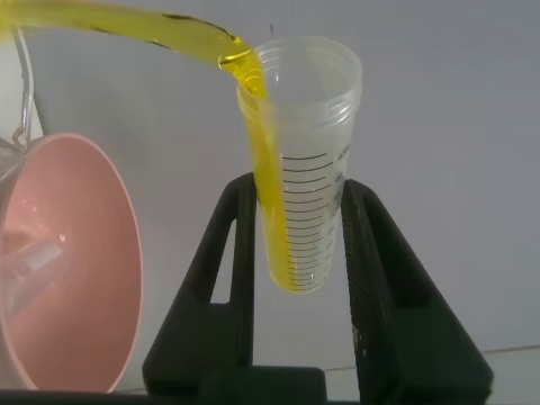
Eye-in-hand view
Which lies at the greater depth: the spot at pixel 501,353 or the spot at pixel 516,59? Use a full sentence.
When the spot at pixel 501,353 and the spot at pixel 516,59 are compared by camera distance, the farther is the spot at pixel 501,353.
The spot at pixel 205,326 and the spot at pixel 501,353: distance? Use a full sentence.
distance from the spot at pixel 205,326 to the spot at pixel 501,353 is roughly 0.424 m
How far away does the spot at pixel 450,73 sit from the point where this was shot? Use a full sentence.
Looking through the camera, the spot at pixel 450,73 is about 0.300 m away.
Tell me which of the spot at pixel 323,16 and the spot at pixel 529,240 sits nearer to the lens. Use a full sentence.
Between the spot at pixel 323,16 and the spot at pixel 529,240, the lens is nearest to the spot at pixel 323,16.
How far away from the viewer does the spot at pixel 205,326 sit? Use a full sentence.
The z-distance from the camera to the spot at pixel 205,326 is 0.074 m.
